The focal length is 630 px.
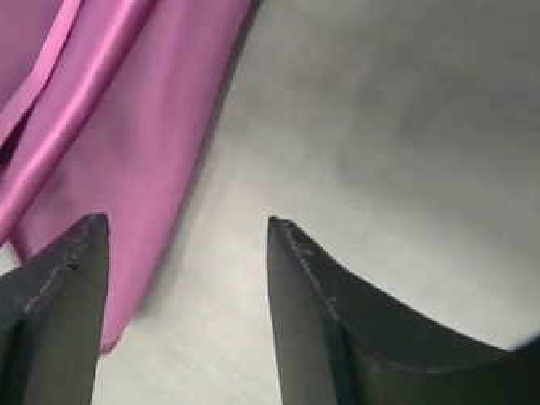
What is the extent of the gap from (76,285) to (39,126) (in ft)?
0.312

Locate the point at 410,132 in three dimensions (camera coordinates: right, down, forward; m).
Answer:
(0.032, -0.016, 0.148)

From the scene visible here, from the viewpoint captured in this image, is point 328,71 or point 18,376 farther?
point 328,71

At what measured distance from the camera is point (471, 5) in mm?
128

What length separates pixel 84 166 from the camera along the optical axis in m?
0.204

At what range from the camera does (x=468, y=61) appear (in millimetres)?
134

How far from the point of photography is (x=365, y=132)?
15.5 centimetres

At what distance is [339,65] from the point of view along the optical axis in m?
0.151

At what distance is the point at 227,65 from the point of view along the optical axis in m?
0.171

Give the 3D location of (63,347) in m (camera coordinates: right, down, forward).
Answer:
(-0.034, 0.024, 0.101)

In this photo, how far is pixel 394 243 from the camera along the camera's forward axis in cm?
16.4

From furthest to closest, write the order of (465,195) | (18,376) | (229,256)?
(229,256) > (465,195) > (18,376)

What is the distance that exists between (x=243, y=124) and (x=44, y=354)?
0.102m

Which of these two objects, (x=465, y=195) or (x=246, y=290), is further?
(x=246, y=290)

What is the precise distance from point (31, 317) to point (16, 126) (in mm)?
127

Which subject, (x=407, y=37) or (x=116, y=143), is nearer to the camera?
(x=407, y=37)

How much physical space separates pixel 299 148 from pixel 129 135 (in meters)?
0.053

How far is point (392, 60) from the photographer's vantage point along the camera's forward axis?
143 millimetres

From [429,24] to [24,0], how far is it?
121mm

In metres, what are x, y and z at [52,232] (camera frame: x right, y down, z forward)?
(-0.082, 0.011, 0.230)

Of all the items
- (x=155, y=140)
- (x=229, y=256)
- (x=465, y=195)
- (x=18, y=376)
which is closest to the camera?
(x=18, y=376)

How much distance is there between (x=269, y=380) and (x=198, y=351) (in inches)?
1.27

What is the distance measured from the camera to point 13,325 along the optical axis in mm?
79
